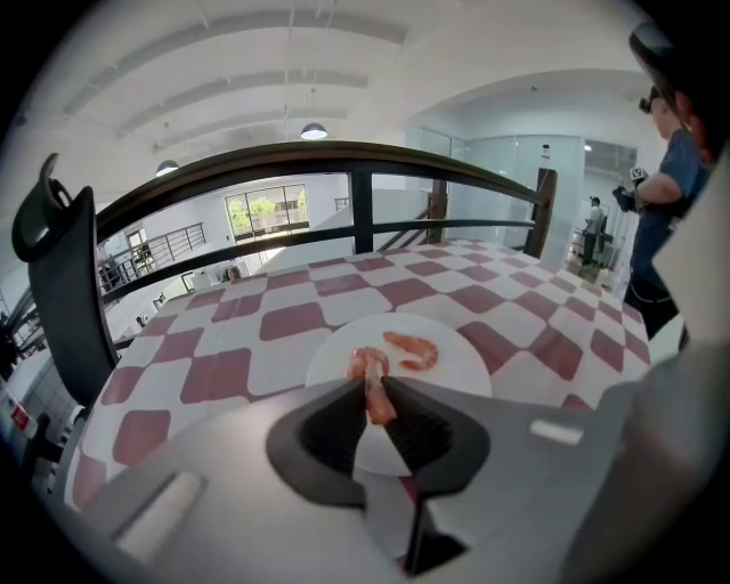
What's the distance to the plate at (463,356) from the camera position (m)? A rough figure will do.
0.14

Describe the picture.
A gripper with black fingers holds a shrimp over a white plate with more shrimp on a red and white checkered table, with a railing and people in a bright indoor space behind.

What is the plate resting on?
The plate is on a table with a red and white checkered pattern.

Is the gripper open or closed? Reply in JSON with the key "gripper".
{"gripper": "closed"}

